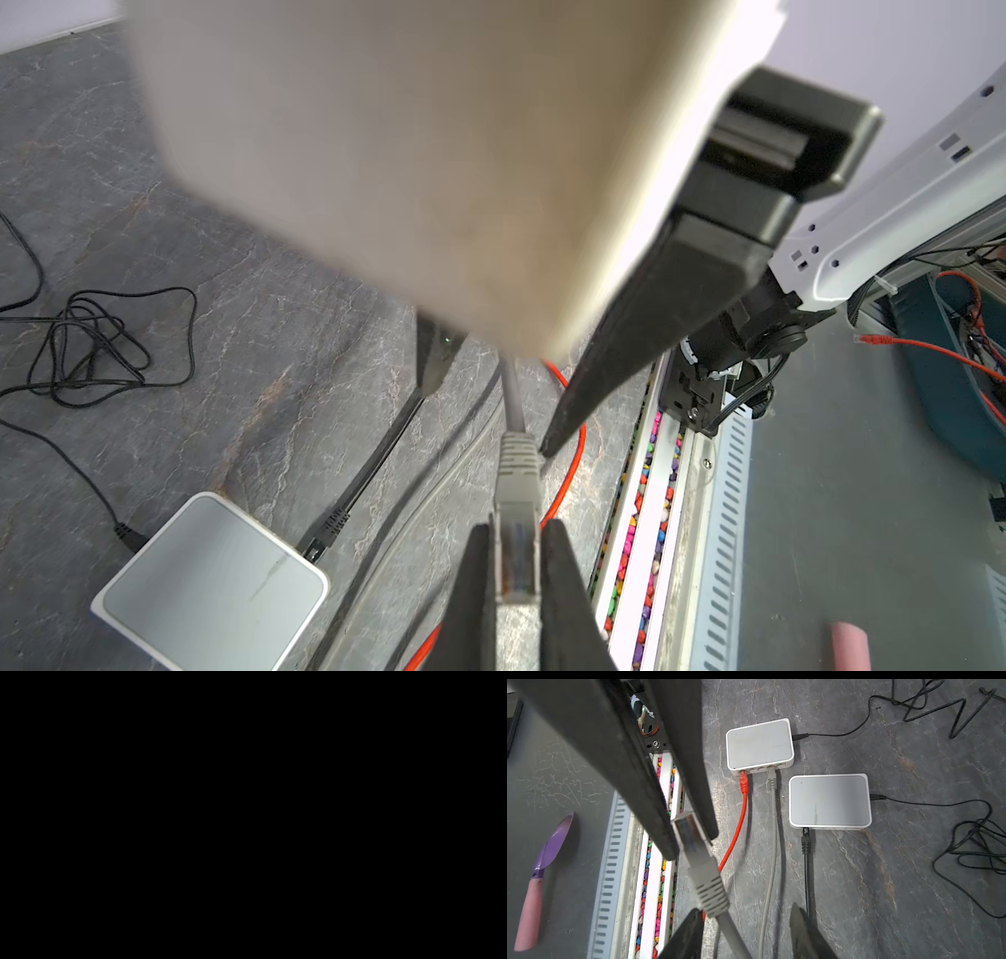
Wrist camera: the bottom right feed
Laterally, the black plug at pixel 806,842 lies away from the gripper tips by 8.5 centimetres to the right.
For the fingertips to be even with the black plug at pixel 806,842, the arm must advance 16.5 centimetres.
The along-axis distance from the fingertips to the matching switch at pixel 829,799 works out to 19.0 centimetres.
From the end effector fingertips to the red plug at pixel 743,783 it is 23.9 centimetres.
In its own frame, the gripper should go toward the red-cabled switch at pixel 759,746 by 2.5 centimetres to the right and 1.4 centimetres up.
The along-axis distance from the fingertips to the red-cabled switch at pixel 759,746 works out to 26.3 centimetres.
